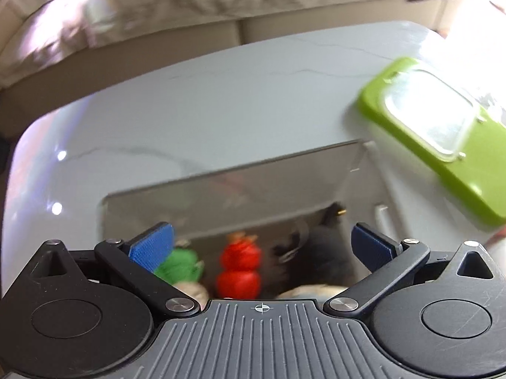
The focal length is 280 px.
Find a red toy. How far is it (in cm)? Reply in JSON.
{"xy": [240, 268], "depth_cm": 30.6}
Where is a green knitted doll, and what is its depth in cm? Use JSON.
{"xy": [181, 266], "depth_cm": 31.3}
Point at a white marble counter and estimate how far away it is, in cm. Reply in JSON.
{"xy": [224, 120], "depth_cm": 48.0}
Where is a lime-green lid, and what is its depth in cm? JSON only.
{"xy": [447, 131], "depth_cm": 41.2}
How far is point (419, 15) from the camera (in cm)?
106.1
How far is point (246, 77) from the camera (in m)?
0.536
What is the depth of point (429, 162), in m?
0.399
